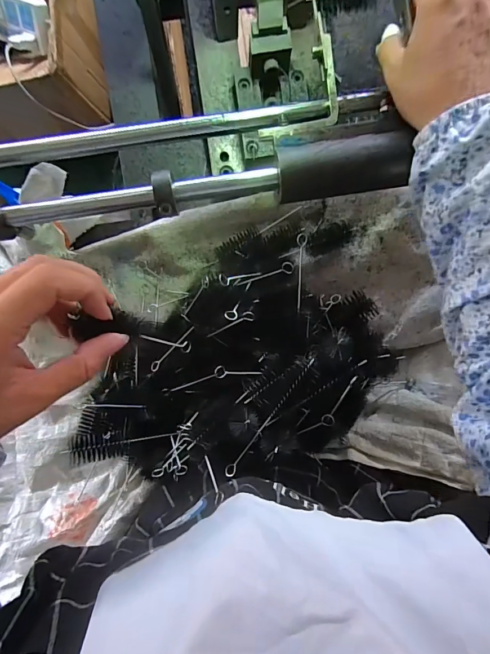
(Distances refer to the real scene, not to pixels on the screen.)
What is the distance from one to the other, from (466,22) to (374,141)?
8.0 cm

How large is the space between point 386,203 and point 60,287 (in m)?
0.338

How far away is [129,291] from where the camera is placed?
42.4 cm

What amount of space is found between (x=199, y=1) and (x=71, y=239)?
26.4cm

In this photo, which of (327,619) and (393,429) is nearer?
(327,619)

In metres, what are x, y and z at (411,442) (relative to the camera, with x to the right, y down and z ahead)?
(0.177, 0.124, 0.405)

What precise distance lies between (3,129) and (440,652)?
3.733ft

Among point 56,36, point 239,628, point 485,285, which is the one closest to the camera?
point 239,628

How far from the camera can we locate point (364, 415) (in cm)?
44.4

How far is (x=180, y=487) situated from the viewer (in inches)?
13.77

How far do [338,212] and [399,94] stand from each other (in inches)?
5.12

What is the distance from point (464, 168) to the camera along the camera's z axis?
26.1 cm

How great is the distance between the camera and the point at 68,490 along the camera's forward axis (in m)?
0.408

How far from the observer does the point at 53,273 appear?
0.576 ft

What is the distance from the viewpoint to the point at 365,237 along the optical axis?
418mm

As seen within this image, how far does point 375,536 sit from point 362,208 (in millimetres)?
324

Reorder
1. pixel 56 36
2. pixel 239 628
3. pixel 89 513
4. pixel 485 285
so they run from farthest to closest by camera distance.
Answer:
pixel 56 36 → pixel 89 513 → pixel 485 285 → pixel 239 628

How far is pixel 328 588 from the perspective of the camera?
133mm

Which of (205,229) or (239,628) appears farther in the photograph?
(205,229)

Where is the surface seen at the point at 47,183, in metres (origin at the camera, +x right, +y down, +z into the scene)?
(-0.173, -0.123, 0.345)

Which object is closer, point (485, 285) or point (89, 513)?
point (485, 285)

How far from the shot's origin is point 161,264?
413 millimetres

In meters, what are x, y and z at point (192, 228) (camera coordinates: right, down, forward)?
(-0.055, -0.099, 0.405)
